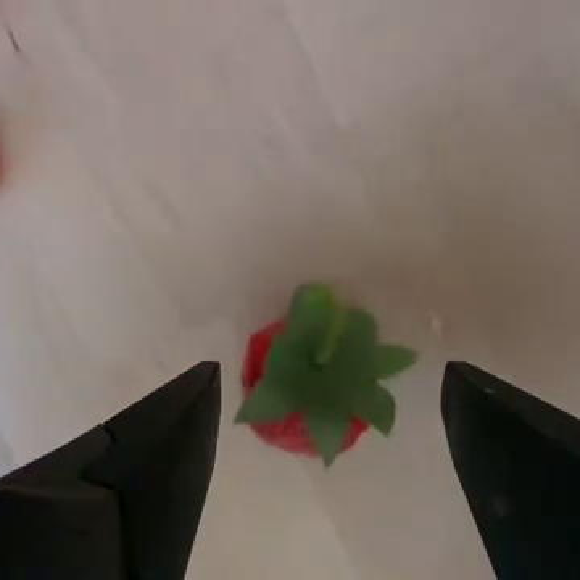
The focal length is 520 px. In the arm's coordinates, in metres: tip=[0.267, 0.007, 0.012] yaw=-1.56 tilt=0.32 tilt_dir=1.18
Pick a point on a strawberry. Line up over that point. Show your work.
Strawberry: pixel (313, 382)
Where the gripper would land: (344, 373)
Error right in the picture: about -0.006 m
Error up in the picture: about -0.002 m
Picture right, in the arm's axes = (cos(yaw), sin(yaw)) = (cos(-1.56), sin(-1.56)) = (0.011, -1.000)
Picture up, in the arm's axes = (-sin(yaw), cos(yaw)) = (1.000, 0.011)
Move = error right * picture right + error up * picture up = -0.006 * (0.011, -1.000) + (-0.002) * (1.000, 0.011) = (-0.002, 0.006) m
Target = tip + move = (0.267, 0.007) + (-0.002, 0.006) = (0.265, 0.013) m
Distance to move = sqrt((-0.002)^2 + 0.006^2) = 0.006 m
Lined up before moving (within 0.02 m)? 0.006 < 0.02, so yes
